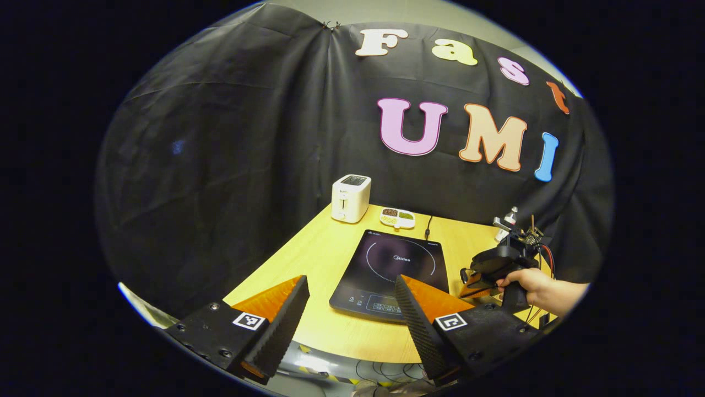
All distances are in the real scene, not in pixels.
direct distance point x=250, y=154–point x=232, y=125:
15.2 cm
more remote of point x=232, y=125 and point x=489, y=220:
point x=489, y=220
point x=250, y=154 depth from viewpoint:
55.0 cm
